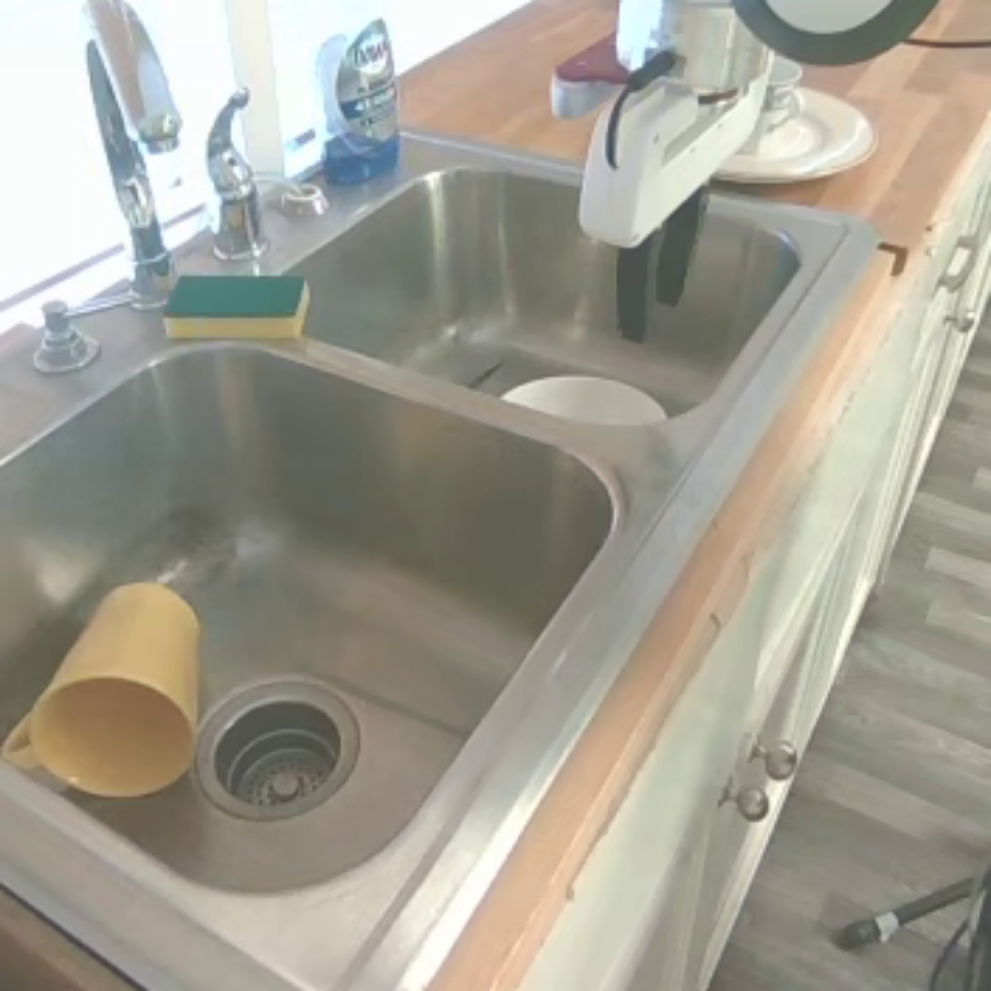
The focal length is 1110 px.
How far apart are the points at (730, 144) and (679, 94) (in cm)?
11.8
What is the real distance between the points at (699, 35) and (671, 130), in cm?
5.3
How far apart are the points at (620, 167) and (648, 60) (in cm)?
7.0
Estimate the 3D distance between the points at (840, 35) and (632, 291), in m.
0.243
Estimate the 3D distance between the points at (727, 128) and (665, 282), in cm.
11.8
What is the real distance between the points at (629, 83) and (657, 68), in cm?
3.0
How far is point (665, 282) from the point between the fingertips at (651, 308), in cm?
2.9
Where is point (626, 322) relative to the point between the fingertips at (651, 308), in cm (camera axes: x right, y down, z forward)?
-2.2, 1.0, -2.8
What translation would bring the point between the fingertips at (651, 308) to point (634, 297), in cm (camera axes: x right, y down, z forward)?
-2.0, -0.5, -4.6
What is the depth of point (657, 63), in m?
0.615
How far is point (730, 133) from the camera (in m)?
0.720
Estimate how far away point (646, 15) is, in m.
0.619
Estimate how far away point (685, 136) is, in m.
0.654
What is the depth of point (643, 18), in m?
0.621
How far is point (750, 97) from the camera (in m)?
0.731
